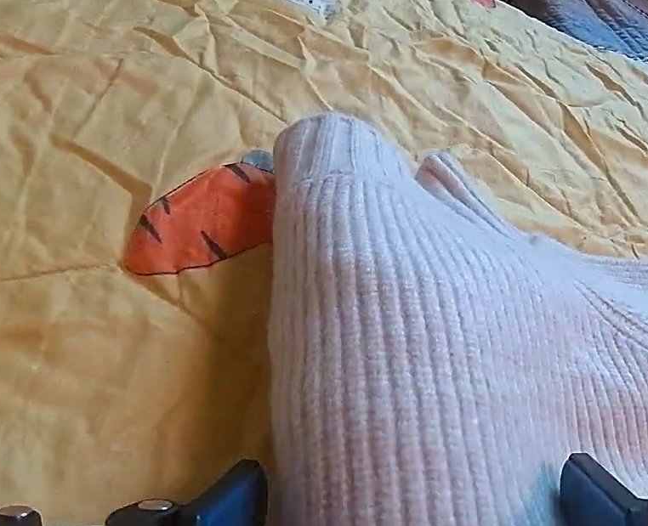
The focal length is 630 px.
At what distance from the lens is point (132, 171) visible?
248 mm

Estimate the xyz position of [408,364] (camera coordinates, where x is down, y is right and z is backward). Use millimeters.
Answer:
(23, 19, -145)

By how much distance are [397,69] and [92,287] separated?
246 millimetres

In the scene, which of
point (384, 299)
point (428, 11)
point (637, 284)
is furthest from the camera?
point (428, 11)

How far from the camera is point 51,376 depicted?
0.589 ft

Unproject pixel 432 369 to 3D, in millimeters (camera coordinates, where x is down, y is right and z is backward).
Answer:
(24, 25, -144)

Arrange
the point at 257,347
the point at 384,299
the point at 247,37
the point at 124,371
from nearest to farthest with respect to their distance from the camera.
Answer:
the point at 384,299 → the point at 124,371 → the point at 257,347 → the point at 247,37

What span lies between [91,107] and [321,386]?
186mm

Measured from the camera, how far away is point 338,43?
37.0 centimetres

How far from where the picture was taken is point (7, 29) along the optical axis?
0.912ft

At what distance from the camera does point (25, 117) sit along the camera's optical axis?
24.6cm

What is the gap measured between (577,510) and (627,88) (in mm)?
548

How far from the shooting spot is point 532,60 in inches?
19.50

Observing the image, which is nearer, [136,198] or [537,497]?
[537,497]

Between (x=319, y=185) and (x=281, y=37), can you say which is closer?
(x=319, y=185)

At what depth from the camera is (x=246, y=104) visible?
304mm

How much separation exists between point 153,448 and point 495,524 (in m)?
0.103

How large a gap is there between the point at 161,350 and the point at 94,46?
0.583 ft

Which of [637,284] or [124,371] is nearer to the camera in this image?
[124,371]

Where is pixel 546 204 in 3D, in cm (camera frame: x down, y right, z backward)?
(-3.5, 12.4, -34.4)

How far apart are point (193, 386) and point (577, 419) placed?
11.7 centimetres

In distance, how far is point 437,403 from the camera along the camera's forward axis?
137mm

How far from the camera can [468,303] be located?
16.5 cm
